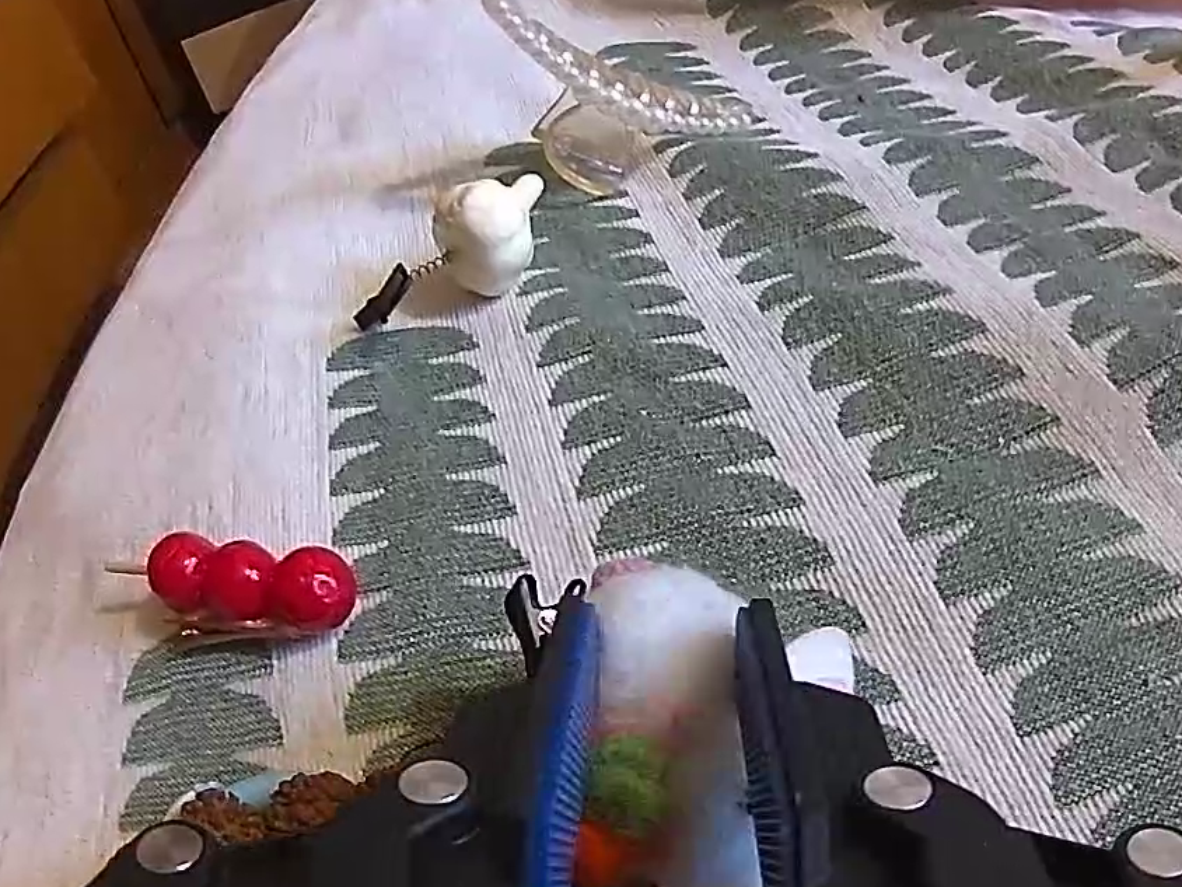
**Question:** how wide would u say the white fluffy rabbit charm at pixel (479, 223) is
(1) 15 mm
(2) 29 mm
**Answer:** 2

